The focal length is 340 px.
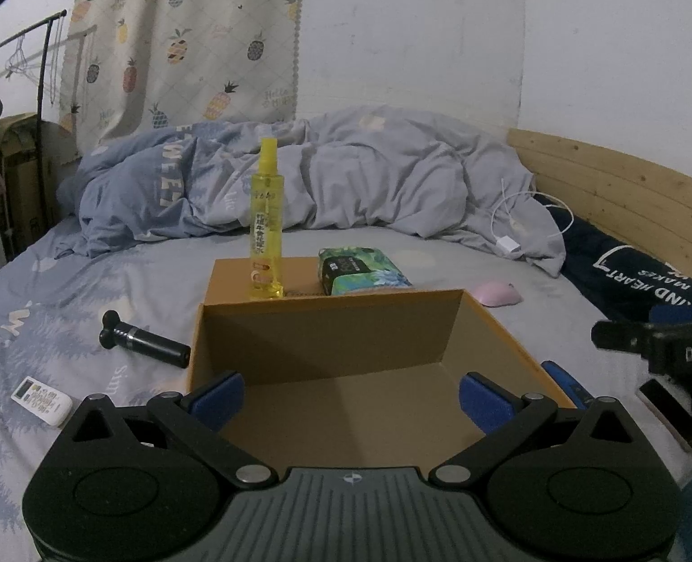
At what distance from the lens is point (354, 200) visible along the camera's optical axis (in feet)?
2.958

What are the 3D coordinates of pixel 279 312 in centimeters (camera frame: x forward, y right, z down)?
(31.9, -6.4, 3.0)

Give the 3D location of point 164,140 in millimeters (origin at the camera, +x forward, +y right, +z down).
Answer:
(996, -644, -506)

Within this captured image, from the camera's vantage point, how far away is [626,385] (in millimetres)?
382

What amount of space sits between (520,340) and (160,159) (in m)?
0.935

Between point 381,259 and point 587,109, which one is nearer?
point 381,259

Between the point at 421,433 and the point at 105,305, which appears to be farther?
the point at 105,305

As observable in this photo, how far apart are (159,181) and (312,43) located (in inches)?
33.14

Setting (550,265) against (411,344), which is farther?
(550,265)

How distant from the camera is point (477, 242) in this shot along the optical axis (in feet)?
2.878

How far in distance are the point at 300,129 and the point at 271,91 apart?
8.59 inches

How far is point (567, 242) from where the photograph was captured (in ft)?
2.696

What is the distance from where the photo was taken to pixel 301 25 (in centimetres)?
105.1

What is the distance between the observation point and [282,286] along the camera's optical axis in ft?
1.461

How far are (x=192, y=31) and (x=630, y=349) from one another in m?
1.534

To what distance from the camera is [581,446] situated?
57 mm

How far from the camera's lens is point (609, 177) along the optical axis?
850 millimetres

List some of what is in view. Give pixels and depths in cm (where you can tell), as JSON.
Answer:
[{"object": "white remote", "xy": [40, 399]}, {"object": "green pack", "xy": [360, 272], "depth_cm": 42.2}, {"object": "yellow bottle", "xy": [267, 227], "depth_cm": 38.5}, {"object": "open box", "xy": [345, 344], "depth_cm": 36.3}, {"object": "black shaver", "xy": [144, 341], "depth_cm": 37.7}]
